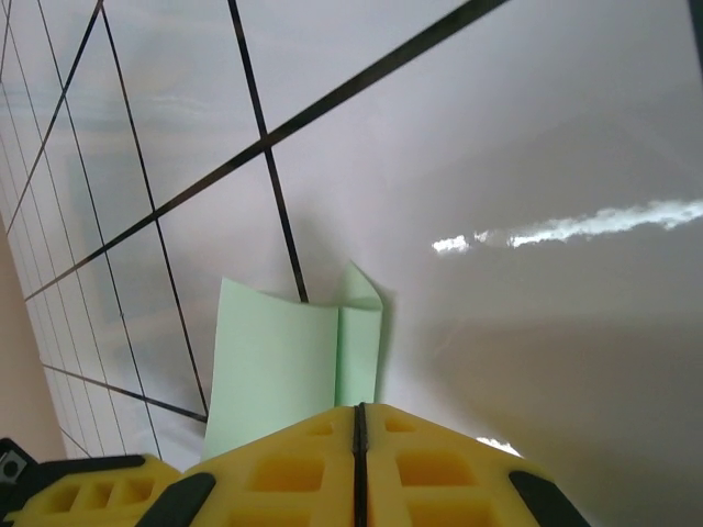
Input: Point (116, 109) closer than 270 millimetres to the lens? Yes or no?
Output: yes
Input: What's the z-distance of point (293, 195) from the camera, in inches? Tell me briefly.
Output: The depth of point (293, 195) is 4.8 inches.
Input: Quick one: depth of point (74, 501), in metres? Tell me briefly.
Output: Point (74, 501) is at a depth of 0.144 metres.
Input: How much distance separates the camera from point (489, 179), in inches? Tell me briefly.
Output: Looking through the camera, point (489, 179) is about 3.1 inches away.
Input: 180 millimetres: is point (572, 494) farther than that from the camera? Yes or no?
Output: no
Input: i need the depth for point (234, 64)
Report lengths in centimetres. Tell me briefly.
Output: The camera sees point (234, 64) at a depth of 13.0 centimetres.
